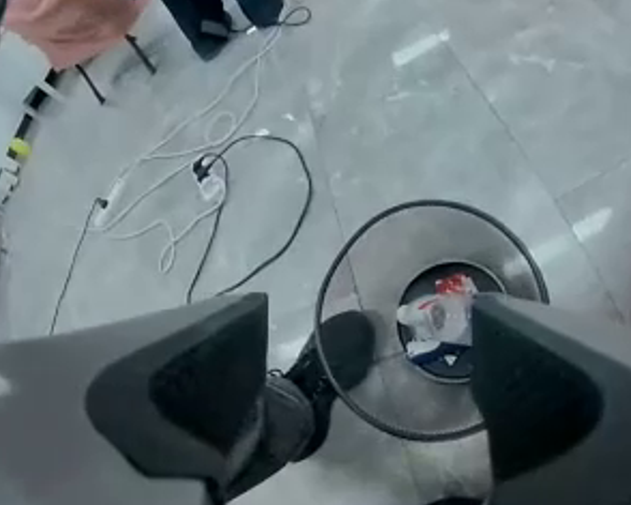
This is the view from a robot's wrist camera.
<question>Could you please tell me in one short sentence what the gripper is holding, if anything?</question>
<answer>The gripper does not appear to be holding anything.</answer>
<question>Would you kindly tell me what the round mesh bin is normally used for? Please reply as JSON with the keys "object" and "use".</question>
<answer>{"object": "round mesh bin", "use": "collecting rubbish"}</answer>
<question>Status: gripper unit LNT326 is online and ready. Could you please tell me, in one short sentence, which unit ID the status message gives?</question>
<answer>The status message gives the unit ID LNT326.</answer>
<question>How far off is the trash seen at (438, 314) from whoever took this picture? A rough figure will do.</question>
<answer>0.48 meters</answer>
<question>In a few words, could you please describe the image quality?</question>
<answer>Somewhat soft and low-resolution, adequately lit.</answer>
